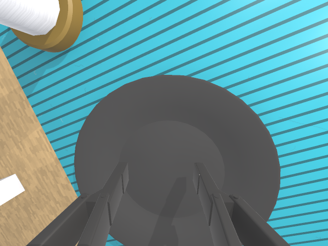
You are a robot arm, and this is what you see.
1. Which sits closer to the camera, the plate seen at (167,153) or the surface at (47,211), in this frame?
plate seen at (167,153)
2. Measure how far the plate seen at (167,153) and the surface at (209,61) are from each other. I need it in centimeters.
12.2
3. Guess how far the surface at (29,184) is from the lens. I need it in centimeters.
107.9
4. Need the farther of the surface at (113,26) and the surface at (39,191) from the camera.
surface at (39,191)
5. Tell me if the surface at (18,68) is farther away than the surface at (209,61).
Yep
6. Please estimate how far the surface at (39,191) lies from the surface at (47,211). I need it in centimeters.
17.4
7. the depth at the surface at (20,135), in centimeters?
100.0
